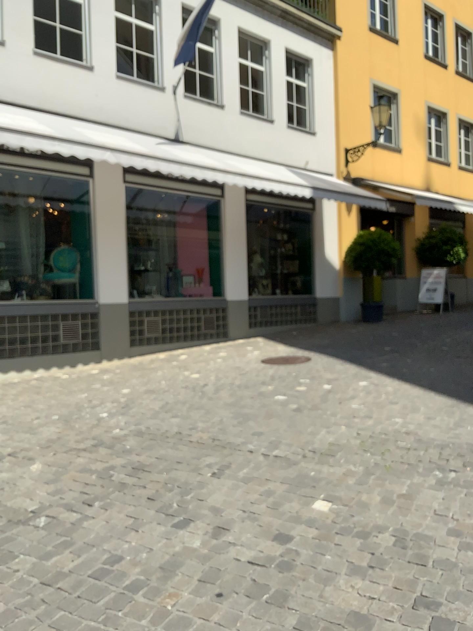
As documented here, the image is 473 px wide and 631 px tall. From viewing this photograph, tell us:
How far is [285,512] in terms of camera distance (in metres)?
2.90

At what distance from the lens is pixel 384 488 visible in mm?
3195

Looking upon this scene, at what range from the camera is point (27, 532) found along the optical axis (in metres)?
2.74

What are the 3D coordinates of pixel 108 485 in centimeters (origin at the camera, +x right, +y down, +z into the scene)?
(-81, 108, 331)

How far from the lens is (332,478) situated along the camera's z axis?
3361 millimetres

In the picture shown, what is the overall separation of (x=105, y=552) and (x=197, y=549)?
44 cm

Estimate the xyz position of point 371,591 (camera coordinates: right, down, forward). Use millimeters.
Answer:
(560, 1157, 2201)

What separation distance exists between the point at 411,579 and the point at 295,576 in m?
0.50

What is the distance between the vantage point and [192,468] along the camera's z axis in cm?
357

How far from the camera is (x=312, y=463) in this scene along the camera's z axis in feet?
11.9

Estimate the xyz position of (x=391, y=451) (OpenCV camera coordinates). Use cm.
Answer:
(112, 100, 384)

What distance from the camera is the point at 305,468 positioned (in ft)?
11.6

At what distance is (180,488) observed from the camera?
128 inches

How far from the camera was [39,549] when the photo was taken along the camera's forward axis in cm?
257
